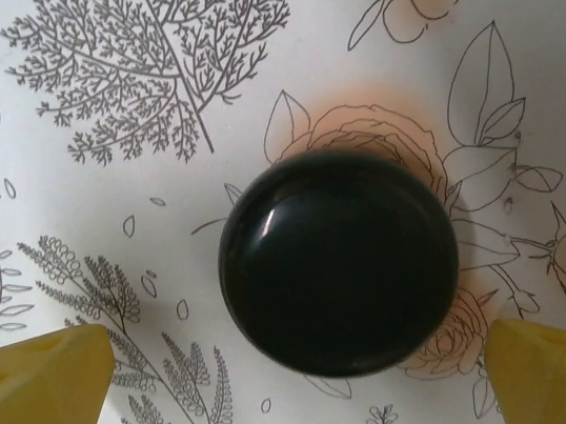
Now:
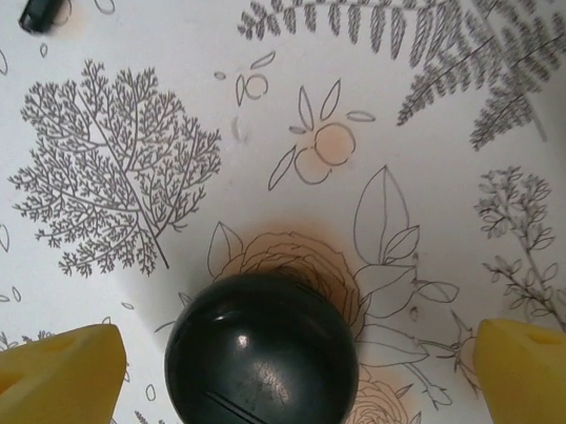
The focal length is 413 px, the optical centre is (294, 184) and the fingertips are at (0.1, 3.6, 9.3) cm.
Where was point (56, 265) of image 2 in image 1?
[64, 150]
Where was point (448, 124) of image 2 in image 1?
out of view
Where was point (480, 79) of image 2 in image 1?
out of view
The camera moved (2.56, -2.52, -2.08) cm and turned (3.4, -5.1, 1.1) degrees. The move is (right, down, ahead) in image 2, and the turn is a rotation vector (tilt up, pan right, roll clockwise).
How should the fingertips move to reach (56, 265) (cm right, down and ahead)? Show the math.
Match in image 1: (64, 150)
Lens distortion: small
Without the rotation = (64, 150) rotated by (-3.4, 5.1, -1.1) degrees = (110, 179)
Disparity in y = 179 − 265 = -86 px
Pixels from centre = 179 − 184 = -5 px
Depth = (focal length × move down − pixels from centre × move ahead) / disparity = (413 × (-2.52) − (-5) × (-2.08)) / (-86) = (-1040.76 − 10.4) / (-86) = -1051.16 / (-86) = 12.2 cm
Right of the camera = (x − centre x) × depth / focal length = (56 − 294) × 12.2 / 413 = -7.0 cm
Down from the camera = (y − centre y) × depth / focal length = (265 − 184) × 12.2 / 413 = 2.4 cm
Offset = (right, down, depth) − fingertips = (-7.0, 2.4, 12.2) − (0.1, 3.6, 9.3) = (-7.1, -1.2, 2.9) cm
If I closed now, would that point be between the fingertips? no
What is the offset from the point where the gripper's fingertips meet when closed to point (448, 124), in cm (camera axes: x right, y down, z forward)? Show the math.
Match in image 1: out of view, so can't triangulate
Estimated depth ≈ 10.0 cm
Right of the camera = (x − centre x) × depth / focal length = (448 − 294) × 10.0 / 413 = 3.7 cm
Down from the camera = (y − centre y) × depth / focal length = (124 − 184) × 10.0 / 413 = -1.5 cm
Offset = (right, down, depth) − fingertips = (3.7, -1.5, 10.0) − (0.1, 3.6, 9.3) = (3.6, -5.1, 0.7) cm
If I closed now, would that point be between the fingertips? no
